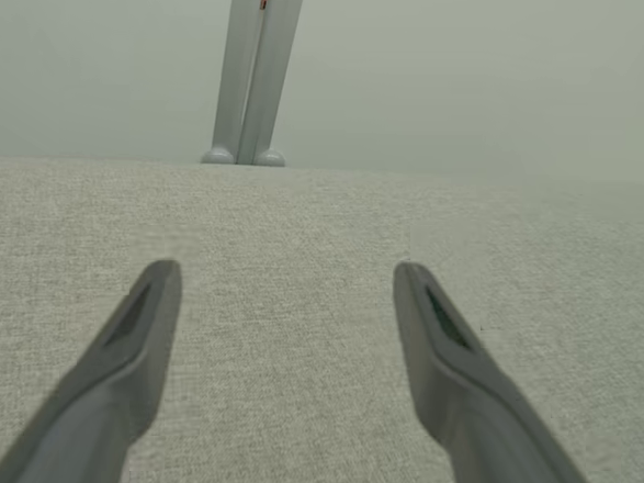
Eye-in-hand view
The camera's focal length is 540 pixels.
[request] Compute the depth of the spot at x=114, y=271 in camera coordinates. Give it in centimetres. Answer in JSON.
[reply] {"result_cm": 21.6}
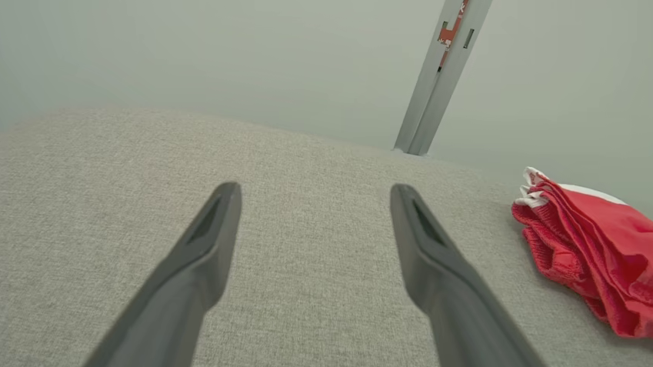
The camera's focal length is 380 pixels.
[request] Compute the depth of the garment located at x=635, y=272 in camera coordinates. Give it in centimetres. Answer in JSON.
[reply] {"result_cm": 27.0}
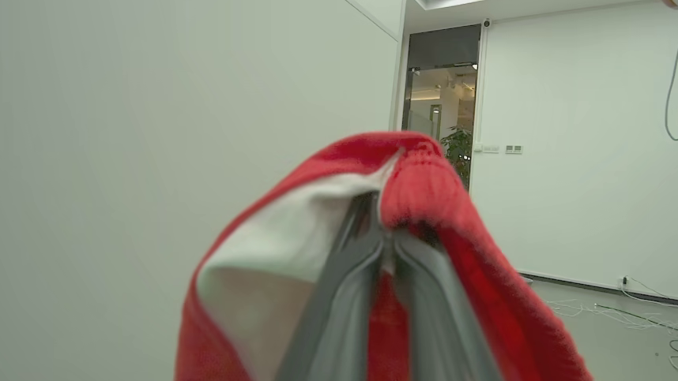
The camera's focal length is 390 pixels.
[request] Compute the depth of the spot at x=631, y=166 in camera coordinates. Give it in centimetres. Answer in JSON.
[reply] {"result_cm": 254.0}
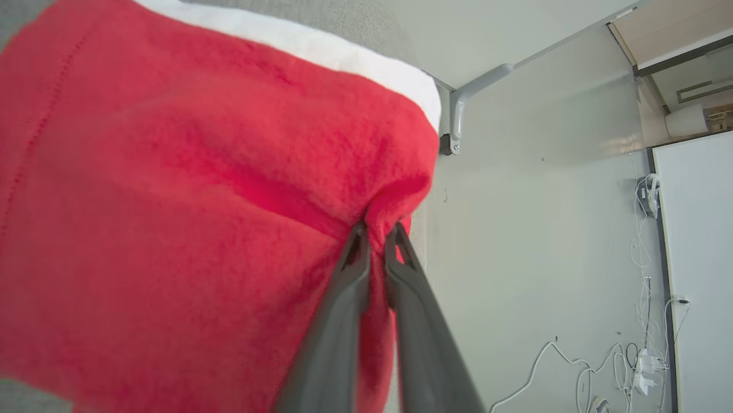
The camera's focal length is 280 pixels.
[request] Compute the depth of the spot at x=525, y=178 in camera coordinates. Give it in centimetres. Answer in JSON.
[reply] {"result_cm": 113.1}
